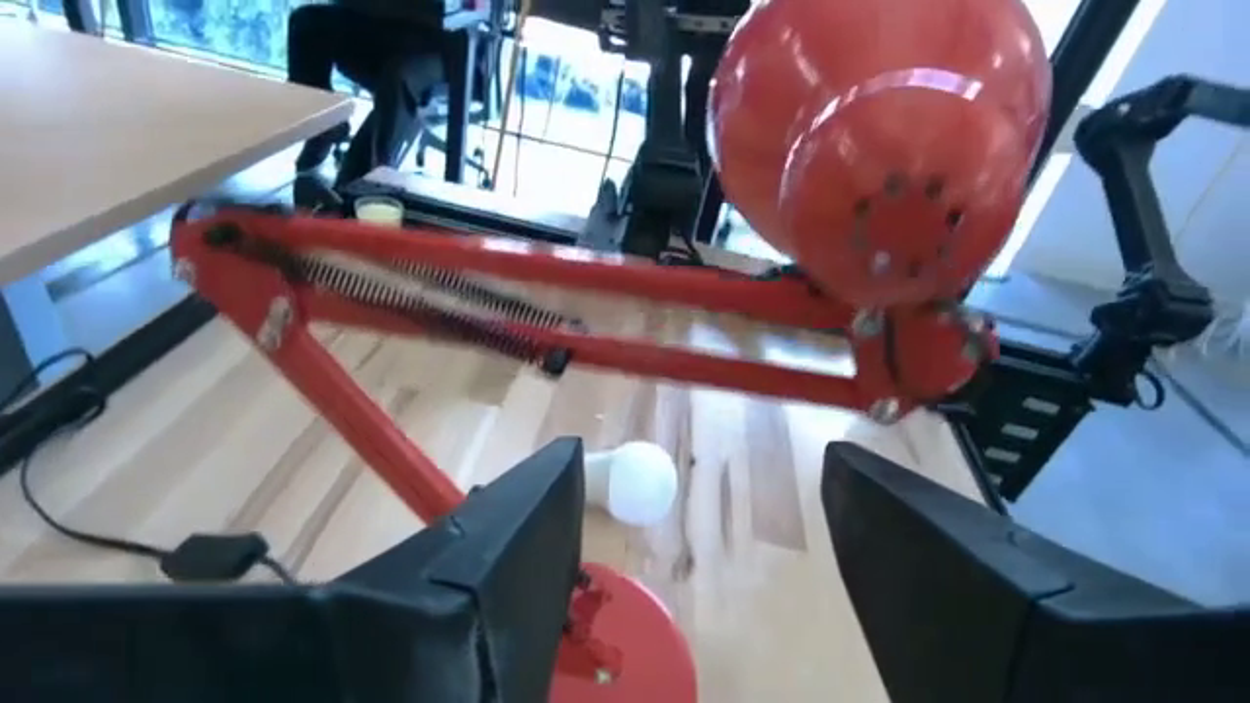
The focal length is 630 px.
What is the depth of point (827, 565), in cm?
47.7
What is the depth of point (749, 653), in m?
0.40
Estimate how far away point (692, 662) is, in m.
0.36
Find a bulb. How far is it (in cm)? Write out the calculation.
Position in the image: (631, 471)
Opposite edges: (630, 442), (630, 524)
Apparent size = 524 − 442 = 82 px
Actual size ≈ 5.9 cm
Depth = focal length × actual size ÷ apparent size = 630 × 5.9 ÷ 82 = 45.3 cm
